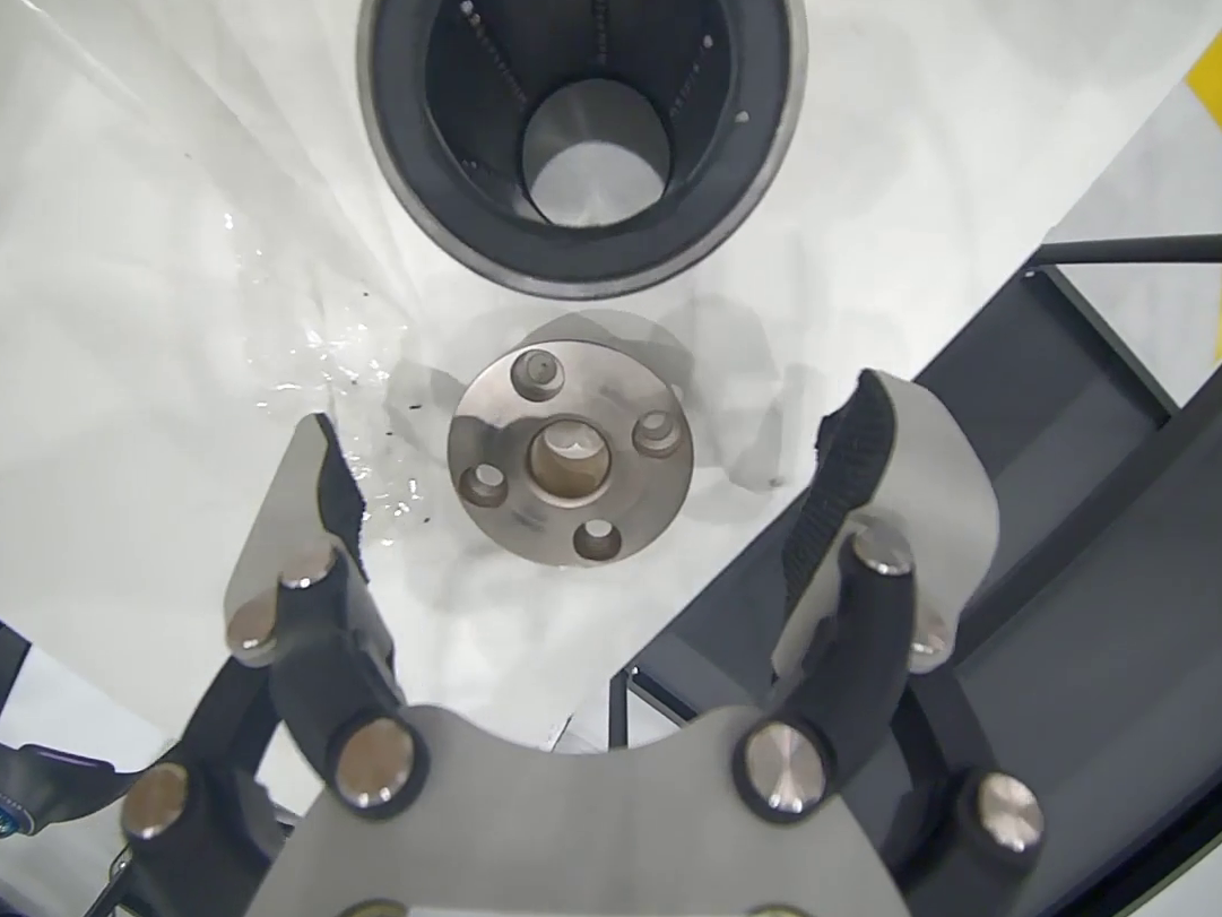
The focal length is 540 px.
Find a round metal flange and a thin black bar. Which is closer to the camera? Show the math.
Round metal flange: pixel (572, 458), depth ≈ 12.1 cm
Thin black bar: pixel (1080, 254), depth ≈ 55.7 cm
Comparison: 12.1 < 55.7
Closer: round metal flange
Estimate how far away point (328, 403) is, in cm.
14.6
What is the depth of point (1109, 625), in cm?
38.3
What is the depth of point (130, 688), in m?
0.18
